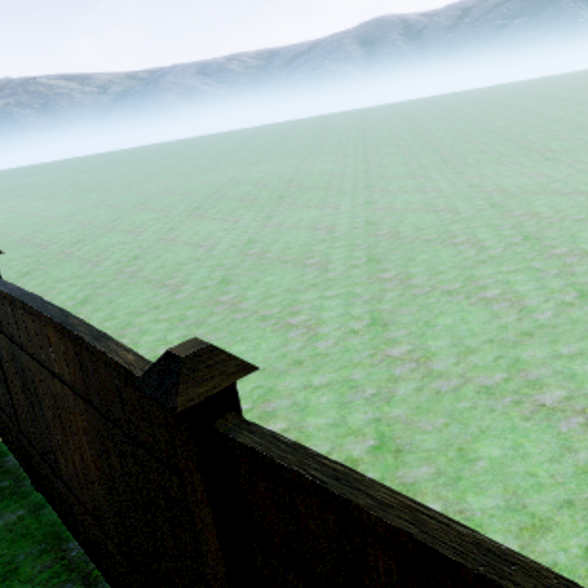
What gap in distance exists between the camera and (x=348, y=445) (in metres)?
5.49

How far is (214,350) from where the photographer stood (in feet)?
7.27

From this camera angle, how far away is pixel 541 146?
61.2 feet

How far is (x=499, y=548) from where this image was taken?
1394 mm

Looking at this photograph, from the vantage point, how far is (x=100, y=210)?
68.2 ft

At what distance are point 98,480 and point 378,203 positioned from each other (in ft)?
38.3

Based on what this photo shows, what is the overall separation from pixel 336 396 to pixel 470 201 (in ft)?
25.9

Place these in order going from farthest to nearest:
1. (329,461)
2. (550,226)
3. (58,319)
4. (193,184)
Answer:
(193,184)
(550,226)
(58,319)
(329,461)

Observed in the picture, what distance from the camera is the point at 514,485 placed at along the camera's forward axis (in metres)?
4.64

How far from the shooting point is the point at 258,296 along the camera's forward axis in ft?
31.1

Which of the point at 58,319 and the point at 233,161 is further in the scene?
the point at 233,161

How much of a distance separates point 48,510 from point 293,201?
486 inches

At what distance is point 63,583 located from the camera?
4671mm

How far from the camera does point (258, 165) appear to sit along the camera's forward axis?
26.0 m

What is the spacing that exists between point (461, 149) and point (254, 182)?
730cm

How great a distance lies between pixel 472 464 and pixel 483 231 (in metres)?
6.32

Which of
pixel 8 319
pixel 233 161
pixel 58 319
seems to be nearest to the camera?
pixel 58 319

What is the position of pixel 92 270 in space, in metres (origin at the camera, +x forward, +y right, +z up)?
(12.95, -4.20, 0.57)

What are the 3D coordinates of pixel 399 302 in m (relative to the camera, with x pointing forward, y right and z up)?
(8.21, 1.41, -0.07)

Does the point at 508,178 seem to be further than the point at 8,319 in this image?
Yes

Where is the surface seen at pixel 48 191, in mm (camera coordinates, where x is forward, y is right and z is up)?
(30616, -12325, 5271)

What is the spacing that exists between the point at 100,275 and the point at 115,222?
234 inches

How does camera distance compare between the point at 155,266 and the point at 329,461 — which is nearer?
the point at 329,461
